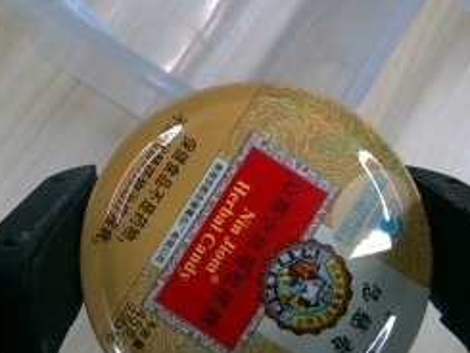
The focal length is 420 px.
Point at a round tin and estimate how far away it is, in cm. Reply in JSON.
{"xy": [258, 246], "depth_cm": 7.9}
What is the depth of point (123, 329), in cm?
7.7
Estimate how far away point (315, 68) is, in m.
0.25
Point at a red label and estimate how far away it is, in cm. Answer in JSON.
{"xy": [269, 204], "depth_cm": 8.0}
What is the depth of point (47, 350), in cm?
7.0
